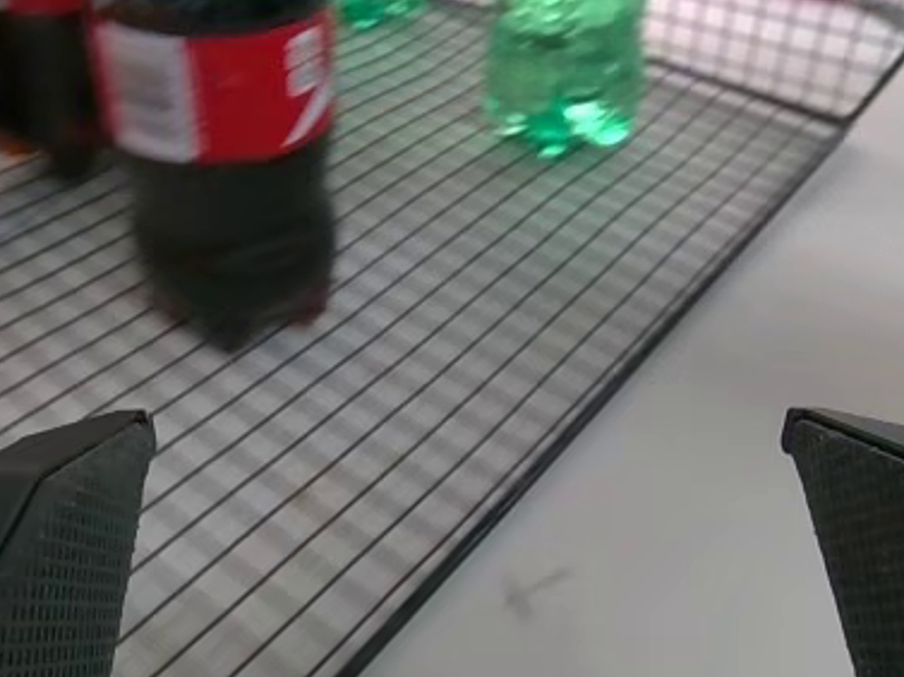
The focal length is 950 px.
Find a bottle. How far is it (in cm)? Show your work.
Location: (217, 39)
Opposite edges: (100, 63), (332, 53)
Size in pixels = sqrt((332 - 100)**2 + (63 - 53)**2) = 232 px
Physical size ~ 5.6 cm
Distance from the camera = focal length * physical size / size in pixels = 950 * 5.6 / 232 = 22.9 cm
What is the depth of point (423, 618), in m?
0.215
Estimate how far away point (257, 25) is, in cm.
21.9
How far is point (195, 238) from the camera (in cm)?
24.9
